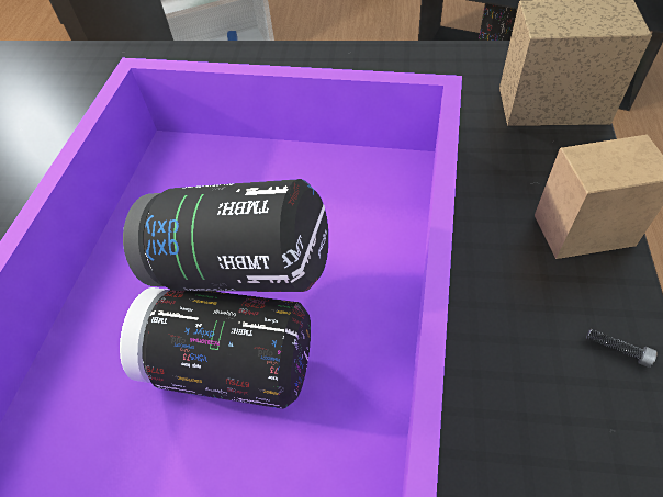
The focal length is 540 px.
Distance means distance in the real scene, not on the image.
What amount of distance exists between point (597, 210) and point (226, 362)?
0.268 metres

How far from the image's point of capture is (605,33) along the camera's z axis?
432mm

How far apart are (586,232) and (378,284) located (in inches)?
6.13

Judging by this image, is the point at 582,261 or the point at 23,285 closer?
the point at 23,285

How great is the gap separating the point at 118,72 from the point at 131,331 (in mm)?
258

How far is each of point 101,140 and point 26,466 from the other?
25.0cm

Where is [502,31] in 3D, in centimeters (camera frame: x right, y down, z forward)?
(61.3, -78.1, 194.3)

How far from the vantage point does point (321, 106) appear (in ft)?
1.547

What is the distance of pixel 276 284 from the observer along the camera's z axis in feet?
0.989

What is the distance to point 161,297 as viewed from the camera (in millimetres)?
339

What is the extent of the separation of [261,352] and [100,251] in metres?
0.210

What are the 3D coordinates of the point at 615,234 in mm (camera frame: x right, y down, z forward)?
(210, -11, 401)

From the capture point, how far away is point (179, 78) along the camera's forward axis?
47.3 cm

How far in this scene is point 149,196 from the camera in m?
0.334

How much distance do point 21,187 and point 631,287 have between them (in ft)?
1.734

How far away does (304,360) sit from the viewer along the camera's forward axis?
1.163 feet

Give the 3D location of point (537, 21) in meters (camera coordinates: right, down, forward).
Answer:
(0.170, -0.188, 0.448)

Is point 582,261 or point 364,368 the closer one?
point 364,368

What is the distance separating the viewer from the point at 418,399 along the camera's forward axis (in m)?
0.282

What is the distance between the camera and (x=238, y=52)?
1.991ft
